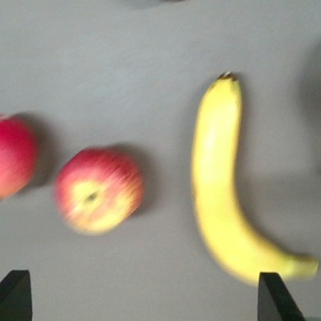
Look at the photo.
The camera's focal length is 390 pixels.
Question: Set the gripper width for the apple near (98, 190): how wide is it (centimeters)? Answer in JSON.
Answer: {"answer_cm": 7.6}

